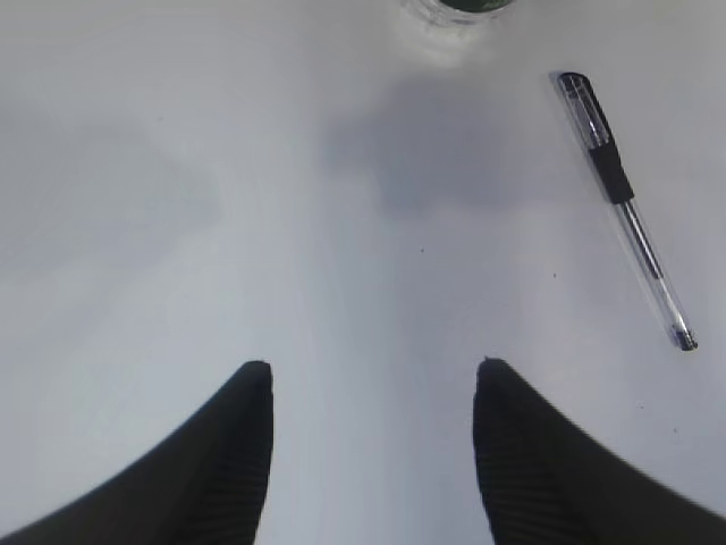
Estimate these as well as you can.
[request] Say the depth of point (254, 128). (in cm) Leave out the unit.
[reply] 25.7
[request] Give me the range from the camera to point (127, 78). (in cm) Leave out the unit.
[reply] 24.9
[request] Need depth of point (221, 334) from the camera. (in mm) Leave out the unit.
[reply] 259
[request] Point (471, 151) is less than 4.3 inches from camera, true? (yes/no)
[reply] no
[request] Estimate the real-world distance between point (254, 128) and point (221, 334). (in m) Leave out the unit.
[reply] 0.096
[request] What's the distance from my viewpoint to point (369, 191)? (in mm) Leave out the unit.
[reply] 264
